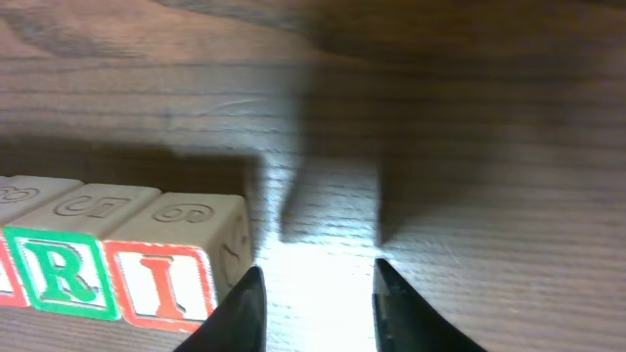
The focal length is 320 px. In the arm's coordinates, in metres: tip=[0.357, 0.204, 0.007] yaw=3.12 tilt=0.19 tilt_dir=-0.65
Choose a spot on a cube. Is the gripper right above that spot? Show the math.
Cube: at (179, 253)
Where the gripper would land: (316, 260)
Error right in the image ≈ -0.031 m
Error up in the image ≈ 0.019 m
Image right, in the arm's axes = (cos(yaw), sin(yaw)) = (cos(3.12), sin(3.12)) = (-1.000, 0.022)
Image up, in the arm's axes = (-sin(yaw), cos(yaw)) = (-0.022, -1.000)
Move = error right × image right + error up × image up = -0.031 × (-1.000, 0.022) + 0.019 × (-0.022, -1.000) = (0.031, -0.020) m
Goal = tip + move = (0.357, 0.204) + (0.031, -0.020) = (0.388, 0.184) m
Distance to move = √(0.031² + (-0.020)²) = 0.037 m
Lined up (within 0.02 m)? 0.037 ≥ 0.02, so no
